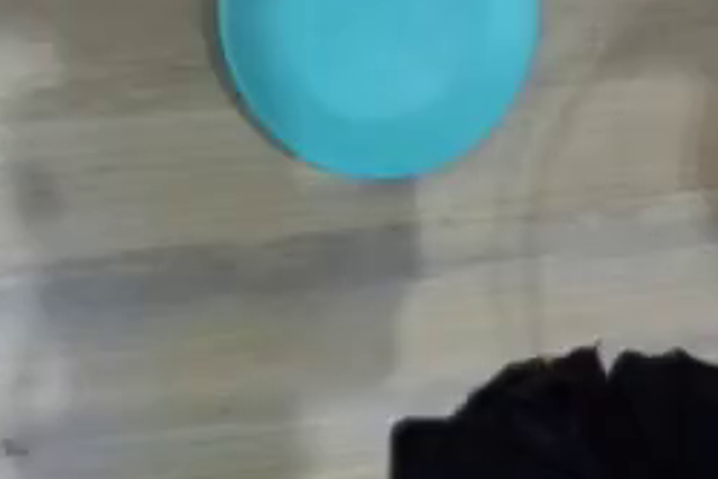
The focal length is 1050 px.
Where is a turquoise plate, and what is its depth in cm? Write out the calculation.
Position in the image: (376, 4)
Opposite edges: (214, 1), (537, 1)
Size in pixels = 537 − 214 = 323 px
Actual size ≈ 11.5 cm
Distance = focal length × actual size ÷ size in pixels = 1050 × 11.5 ÷ 323 = 37.4 cm
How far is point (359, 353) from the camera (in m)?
0.391
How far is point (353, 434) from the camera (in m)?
0.398
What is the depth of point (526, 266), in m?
0.406
